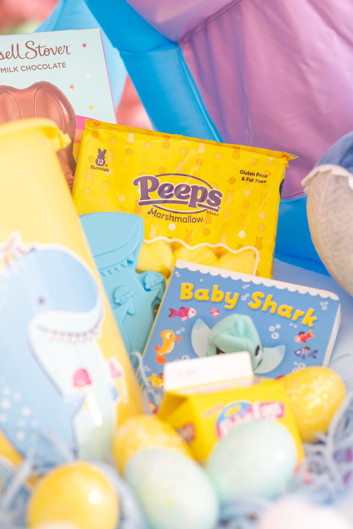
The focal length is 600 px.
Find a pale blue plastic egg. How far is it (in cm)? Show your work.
Position in the image: (253, 460)
Edges: (212, 480), (293, 440)
Apparent size = sqrt((293 - 212)^2 + (480 - 440)^2) = 90 px
True size ≈ 4.1 cm
Distance from the camera = focal length * true size / apparent size = 600 * 4.1 / 90 = 27.3 cm
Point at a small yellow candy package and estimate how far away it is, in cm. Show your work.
Position in the image: (185, 196)
Edges: (79, 158), (276, 228)
Apparent size = sqrt((276 - 79)^2 + (228 - 158)^2) = 209 px
True size ≈ 16.9 cm
Distance from the camera = focal length * true size / apparent size = 600 * 16.9 / 209 = 48.5 cm
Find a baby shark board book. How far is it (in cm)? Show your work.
Position in the image: (241, 321)
Edges: (157, 319), (337, 324)
Apparent size = sqrt((337 - 157)^2 + (324 - 319)^2) = 180 px
True size ≈ 12.7 cm
Distance from the camera = focal length * true size / apparent size = 600 * 12.7 / 180 = 42.3 cm
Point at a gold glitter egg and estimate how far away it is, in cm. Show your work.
Position in the image: (145, 438)
Edges: (112, 442), (180, 435)
Apparent size = sqrt((180 - 112)^2 + (442 - 435)^2) = 68 px
True size ≈ 3.3 cm
Distance from the camera = focal length * true size / apparent size = 600 * 3.3 / 68 = 29.1 cm
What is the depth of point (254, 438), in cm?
27.5
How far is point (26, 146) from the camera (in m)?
0.303
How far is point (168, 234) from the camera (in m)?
0.484
